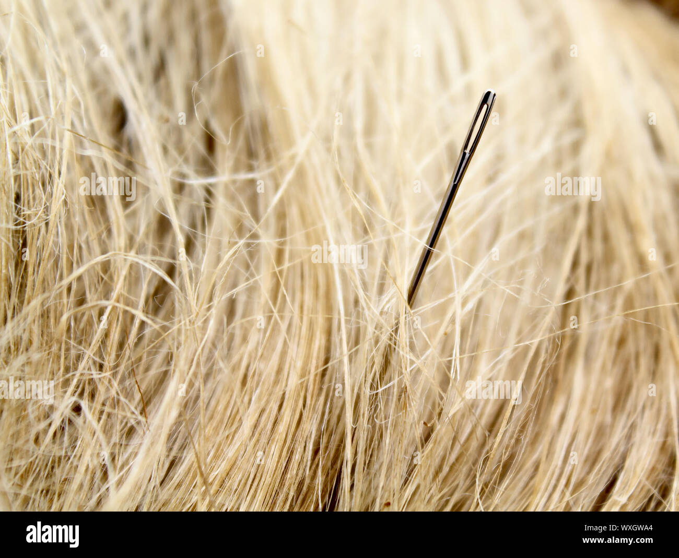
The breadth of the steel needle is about 0.1 centimeters.
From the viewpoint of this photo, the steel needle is 5.6 centimeters away.
